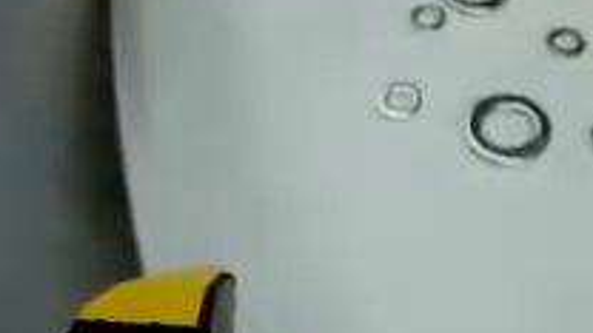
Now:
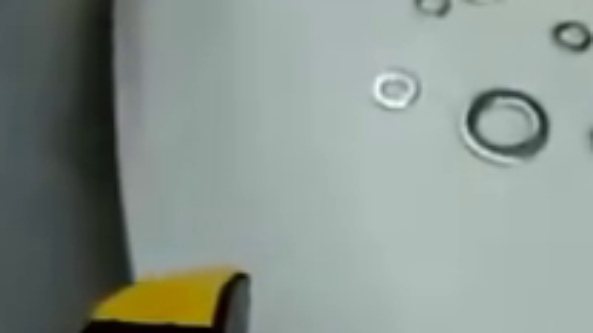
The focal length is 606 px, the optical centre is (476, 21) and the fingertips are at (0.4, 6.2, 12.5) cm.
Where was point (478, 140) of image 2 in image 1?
[482, 143]
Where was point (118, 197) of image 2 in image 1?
[128, 216]
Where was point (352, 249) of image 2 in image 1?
[364, 254]
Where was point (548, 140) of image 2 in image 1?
[550, 141]
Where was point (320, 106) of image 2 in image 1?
[324, 120]
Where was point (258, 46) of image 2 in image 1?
[260, 64]
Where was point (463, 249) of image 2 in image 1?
[474, 248]
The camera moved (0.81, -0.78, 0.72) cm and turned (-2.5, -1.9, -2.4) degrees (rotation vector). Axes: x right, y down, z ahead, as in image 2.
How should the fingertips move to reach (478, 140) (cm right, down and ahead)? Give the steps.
In image 1: (482, 143)
Lens distortion: small
Corrected for the turn = (482, 143) rotated by (2.5, 1.9, 2.4) degrees = (497, 116)
Parallax in y = 116 - 140 = -24 px
Pixels from centre = 116 - 21 = 95 px
Depth = (focal length · move down - pixels from centre · move ahead) / parallax = (606 · (-0.78) - 95 · 0.72) / (-24) = (-472.68 - 68.4) / (-24) = -541.08 / (-24) = 22.5 cm
Right of the camera = (x - centre x) · depth / focal length = (478 - 476) · 22.5 / 606 = 0.1 cm
Down from the camera = (y - centre y) · depth / focal length = (140 - 21) · 22.5 / 606 = 4.4 cm
Offset = (right, down, depth) - fingertips = (0.1, 4.4, 22.5) - (0.4, 6.2, 12.5) = (-0.3, -1.8, 10.0) cm
Between the fingers? no
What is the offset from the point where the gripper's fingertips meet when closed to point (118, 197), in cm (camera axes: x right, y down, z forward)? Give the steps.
In image 1: (128, 216)
Lens distortion: too large to triangulate
Estimated depth ≈ 21.5 cm
Right of the camera ≈ -15.1 cm
Down from the camera ≈ 7.4 cm
Offset = (right, down, depth) - fingertips = (-15.1, 7.4, 21.5) - (0.4, 6.2, 12.5) = (-15.5, 1.2, 9.0) cm
Between the fingers? no
